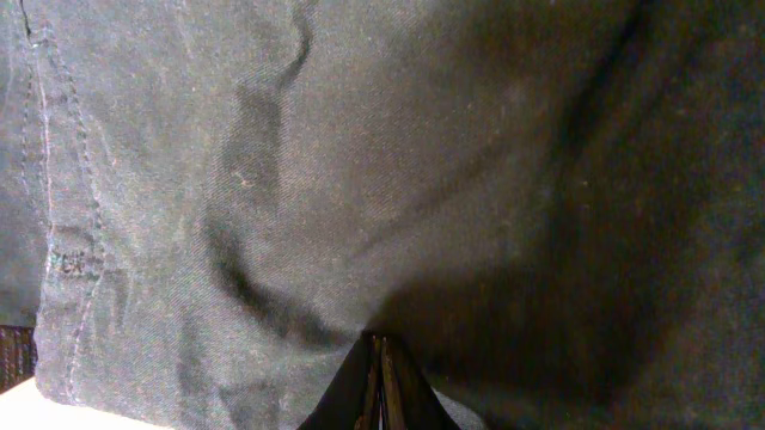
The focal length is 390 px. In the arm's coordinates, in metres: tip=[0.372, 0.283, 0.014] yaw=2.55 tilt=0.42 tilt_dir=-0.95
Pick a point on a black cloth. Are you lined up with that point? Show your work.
Black cloth: at (357, 155)
Where the gripper would land: (392, 335)
Offset right in the image ≈ -0.012 m
Offset up in the image ≈ 0.046 m
Image right, in the arm's axes = (cos(yaw), sin(yaw)) = (cos(2.55), sin(2.55)) = (-0.830, 0.558)
Image up, in the arm's axes = (-sin(yaw), cos(yaw)) = (-0.558, -0.830)
Move = offset right × image right + offset up × image up = -0.012 × (-0.830, 0.558) + 0.046 × (-0.558, -0.830) = (-0.016, -0.045) m
Target = tip + move = (0.372, 0.283) + (-0.016, -0.045) = (0.356, 0.238) m
Distance to move = √((-0.016)² + (-0.045)²) = 0.048 m
Lined up (within 0.02 m)? 0.048 ≥ 0.02, so no
